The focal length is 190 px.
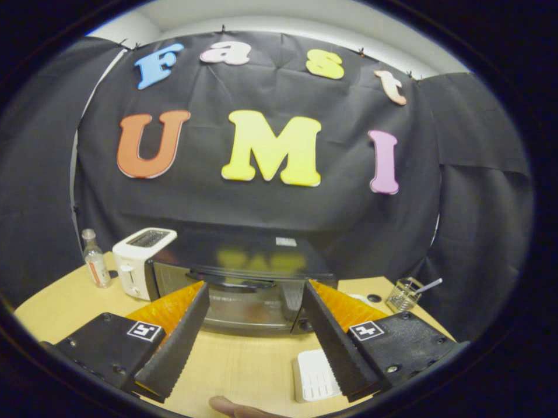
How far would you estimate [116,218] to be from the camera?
0.517 metres

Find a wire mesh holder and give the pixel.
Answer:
(404,294)

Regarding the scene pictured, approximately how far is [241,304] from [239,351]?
0.436 feet

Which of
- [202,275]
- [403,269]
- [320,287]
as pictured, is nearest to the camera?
[320,287]

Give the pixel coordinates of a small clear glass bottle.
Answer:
(94, 259)

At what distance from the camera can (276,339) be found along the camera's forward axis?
1.012 feet

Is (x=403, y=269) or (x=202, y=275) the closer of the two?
(x=202, y=275)

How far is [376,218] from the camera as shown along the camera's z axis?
693 mm

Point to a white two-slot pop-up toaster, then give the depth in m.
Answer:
[138,262], 0.302 m

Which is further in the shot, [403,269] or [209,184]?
[403,269]

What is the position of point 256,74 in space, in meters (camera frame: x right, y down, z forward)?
(-0.069, -0.631, 0.560)

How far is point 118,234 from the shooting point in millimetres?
528

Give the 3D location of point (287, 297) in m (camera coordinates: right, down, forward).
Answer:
(0.018, 0.170, 0.282)

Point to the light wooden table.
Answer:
[234,364]

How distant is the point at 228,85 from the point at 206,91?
0.296ft

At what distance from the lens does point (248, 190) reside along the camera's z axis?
613mm

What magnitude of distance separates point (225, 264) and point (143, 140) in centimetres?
61.7

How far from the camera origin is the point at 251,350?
26.5cm

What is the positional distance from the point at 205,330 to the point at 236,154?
0.596 metres

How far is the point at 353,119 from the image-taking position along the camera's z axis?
2.112 feet

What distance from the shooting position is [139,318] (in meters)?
0.064
